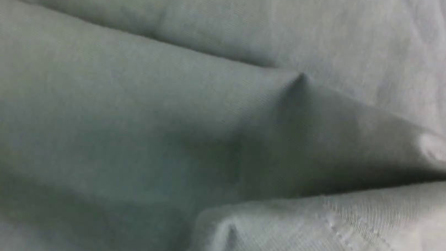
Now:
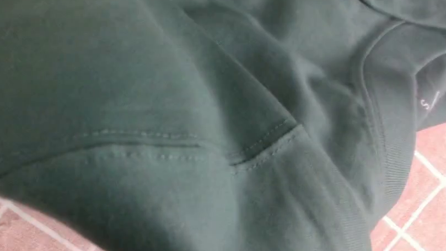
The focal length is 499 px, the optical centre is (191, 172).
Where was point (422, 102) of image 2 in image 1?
out of view
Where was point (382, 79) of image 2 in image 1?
out of view
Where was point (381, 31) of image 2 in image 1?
out of view
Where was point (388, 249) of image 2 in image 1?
out of view
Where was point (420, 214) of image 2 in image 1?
out of view
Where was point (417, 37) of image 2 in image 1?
out of view
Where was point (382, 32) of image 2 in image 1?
out of view
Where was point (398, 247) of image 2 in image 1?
out of view
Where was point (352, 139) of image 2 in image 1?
out of view
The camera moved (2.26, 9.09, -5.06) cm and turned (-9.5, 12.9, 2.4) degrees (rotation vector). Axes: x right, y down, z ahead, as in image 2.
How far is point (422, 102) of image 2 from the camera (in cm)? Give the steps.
Same point in image 1: out of view, so can't triangulate
Depth by eye ≈ 28.2 cm
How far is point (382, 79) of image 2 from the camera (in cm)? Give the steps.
Same point in image 1: out of view, so can't triangulate
Depth by eye ≈ 27.4 cm
